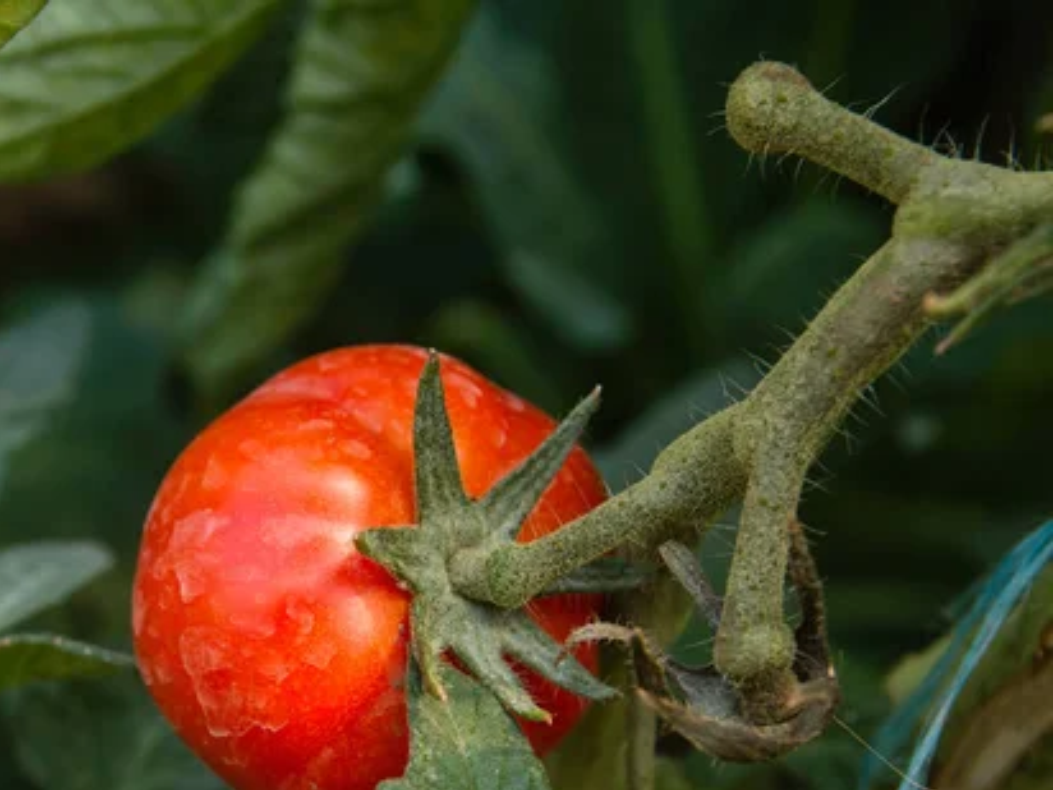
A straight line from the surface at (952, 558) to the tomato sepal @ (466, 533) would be 23.9 centimeters long.
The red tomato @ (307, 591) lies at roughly 31.3 centimeters from the camera.
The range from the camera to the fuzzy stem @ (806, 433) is 28.9 centimeters.
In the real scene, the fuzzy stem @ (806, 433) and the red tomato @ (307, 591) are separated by 6.4 centimeters, point to point.
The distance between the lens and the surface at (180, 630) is 32.2 centimeters.
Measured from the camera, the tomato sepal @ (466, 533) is 31.5 centimeters away.
